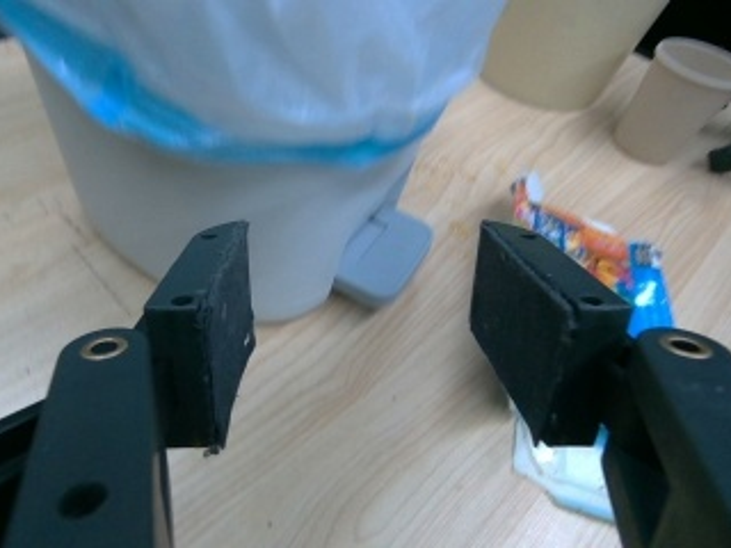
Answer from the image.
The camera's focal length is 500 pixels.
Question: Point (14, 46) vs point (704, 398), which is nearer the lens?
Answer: point (704, 398)

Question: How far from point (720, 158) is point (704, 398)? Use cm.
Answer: roughly 48.6 cm

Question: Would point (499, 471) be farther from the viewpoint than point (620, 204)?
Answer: no

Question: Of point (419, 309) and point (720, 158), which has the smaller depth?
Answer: point (419, 309)

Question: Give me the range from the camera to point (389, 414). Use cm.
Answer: roughly 25.5 cm

